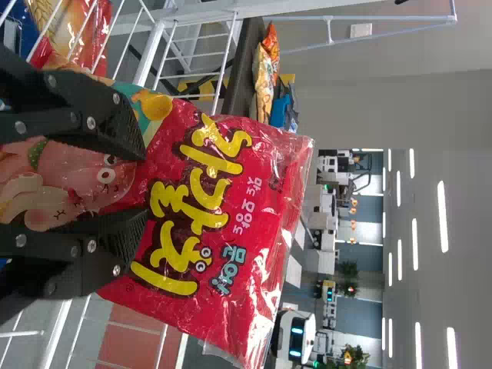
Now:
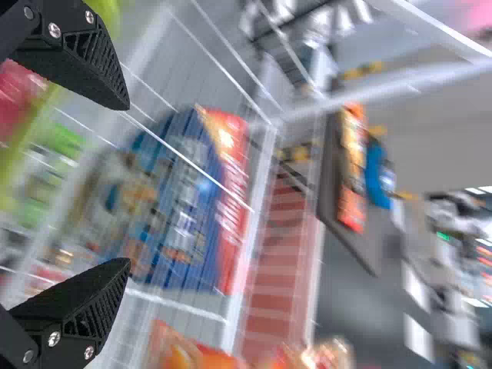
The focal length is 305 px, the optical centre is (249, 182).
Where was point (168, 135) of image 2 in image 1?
out of view
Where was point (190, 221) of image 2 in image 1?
out of view
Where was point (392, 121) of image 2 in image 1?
[303, 69]
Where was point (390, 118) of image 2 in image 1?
[301, 66]
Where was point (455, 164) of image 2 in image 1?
[351, 123]
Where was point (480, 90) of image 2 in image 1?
[384, 53]
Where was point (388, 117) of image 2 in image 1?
[300, 65]
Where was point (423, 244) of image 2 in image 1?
[309, 193]
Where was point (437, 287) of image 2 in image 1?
[314, 229]
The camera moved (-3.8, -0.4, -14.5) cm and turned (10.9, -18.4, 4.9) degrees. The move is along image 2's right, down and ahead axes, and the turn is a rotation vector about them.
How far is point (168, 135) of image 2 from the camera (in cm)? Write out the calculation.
Match in image 1: out of view, so can't triangulate
Estimated depth ≈ 45.4 cm
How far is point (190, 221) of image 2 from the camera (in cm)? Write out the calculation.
Match in image 1: out of view, so can't triangulate
Estimated depth ≈ 41.8 cm
